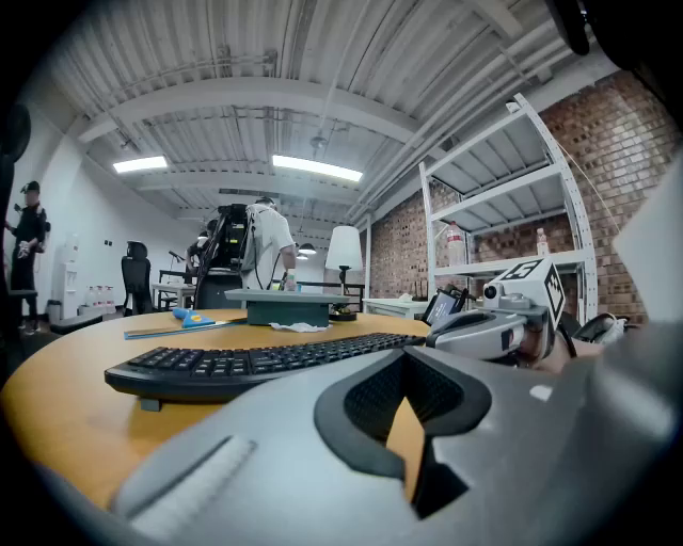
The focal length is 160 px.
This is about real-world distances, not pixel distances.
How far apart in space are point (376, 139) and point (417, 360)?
365.6 centimetres

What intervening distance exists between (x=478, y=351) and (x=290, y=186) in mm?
4634

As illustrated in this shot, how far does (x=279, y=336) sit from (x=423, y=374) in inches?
15.94

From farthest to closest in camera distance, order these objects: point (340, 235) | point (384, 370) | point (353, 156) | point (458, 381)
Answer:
point (353, 156) → point (340, 235) → point (384, 370) → point (458, 381)

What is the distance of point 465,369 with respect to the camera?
0.06 metres

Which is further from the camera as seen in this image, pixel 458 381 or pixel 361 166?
pixel 361 166

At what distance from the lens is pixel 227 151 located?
251.3cm

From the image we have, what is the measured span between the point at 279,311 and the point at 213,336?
0.650 ft

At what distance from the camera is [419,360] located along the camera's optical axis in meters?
0.09

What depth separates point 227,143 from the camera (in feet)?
7.53

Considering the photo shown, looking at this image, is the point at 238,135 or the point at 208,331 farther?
the point at 238,135

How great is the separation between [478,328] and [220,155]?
178.77 inches

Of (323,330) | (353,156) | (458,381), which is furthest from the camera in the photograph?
(353,156)

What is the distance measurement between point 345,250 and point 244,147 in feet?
12.08

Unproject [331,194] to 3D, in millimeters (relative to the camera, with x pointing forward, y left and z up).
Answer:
(4230, 324, 2170)

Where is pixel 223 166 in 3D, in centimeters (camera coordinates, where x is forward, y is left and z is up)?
(291.3, 285.5, 252.5)

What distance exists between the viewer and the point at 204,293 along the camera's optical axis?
739 mm

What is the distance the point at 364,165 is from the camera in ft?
10.91

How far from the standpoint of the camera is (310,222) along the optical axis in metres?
5.44

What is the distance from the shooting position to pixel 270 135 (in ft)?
7.71

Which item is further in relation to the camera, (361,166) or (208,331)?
(361,166)

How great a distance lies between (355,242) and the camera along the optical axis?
28.43 inches

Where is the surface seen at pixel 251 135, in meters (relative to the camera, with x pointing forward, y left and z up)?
(2.265, 1.744, 2.601)
